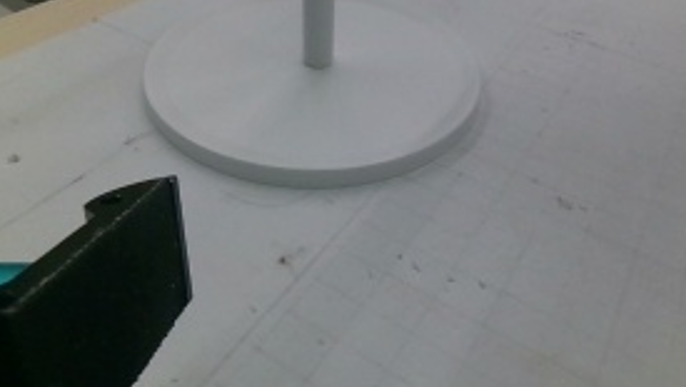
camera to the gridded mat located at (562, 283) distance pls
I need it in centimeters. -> 24.0 cm.
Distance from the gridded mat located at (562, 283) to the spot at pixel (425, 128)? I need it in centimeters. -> 11.2 cm.
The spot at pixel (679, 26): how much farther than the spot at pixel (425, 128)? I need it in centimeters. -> 13.0 cm.
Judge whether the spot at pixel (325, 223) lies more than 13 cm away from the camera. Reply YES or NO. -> YES.
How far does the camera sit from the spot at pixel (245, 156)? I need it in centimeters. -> 28.1 cm.
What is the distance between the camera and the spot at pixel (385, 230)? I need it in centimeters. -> 26.1 cm.
